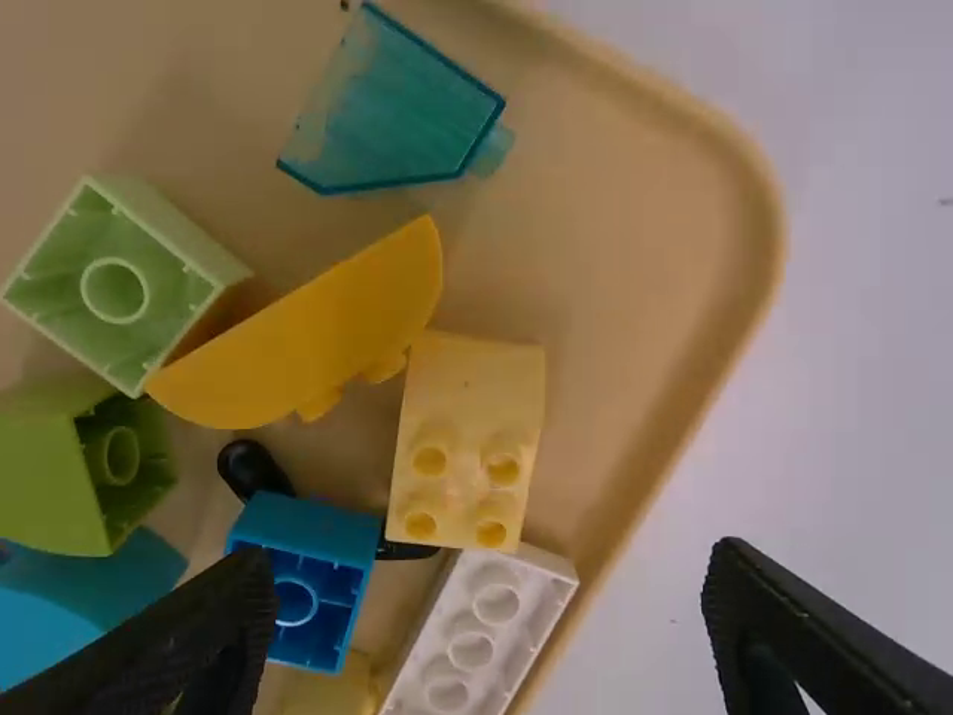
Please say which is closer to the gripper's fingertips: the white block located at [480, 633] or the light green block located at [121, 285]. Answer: the white block
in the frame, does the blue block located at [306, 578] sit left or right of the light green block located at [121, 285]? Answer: right
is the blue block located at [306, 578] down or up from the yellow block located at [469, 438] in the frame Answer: down
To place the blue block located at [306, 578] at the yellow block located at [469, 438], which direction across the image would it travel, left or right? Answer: right
